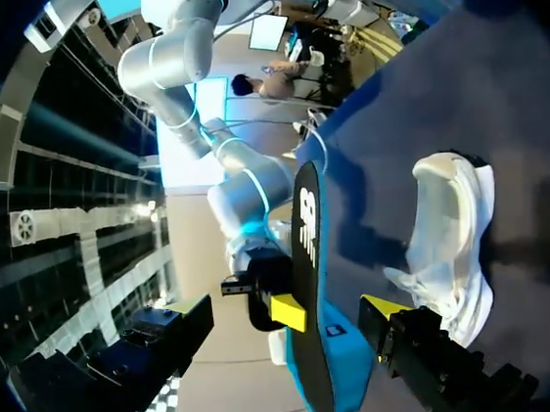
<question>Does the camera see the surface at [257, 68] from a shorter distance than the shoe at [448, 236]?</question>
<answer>no</answer>
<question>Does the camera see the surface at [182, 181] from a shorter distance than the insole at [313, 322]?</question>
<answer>no</answer>
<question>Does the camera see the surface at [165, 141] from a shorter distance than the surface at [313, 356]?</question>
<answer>no</answer>
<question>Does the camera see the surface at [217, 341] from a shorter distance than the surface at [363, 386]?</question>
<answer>no</answer>
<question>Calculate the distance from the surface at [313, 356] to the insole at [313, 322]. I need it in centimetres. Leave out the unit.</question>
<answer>4.1</answer>
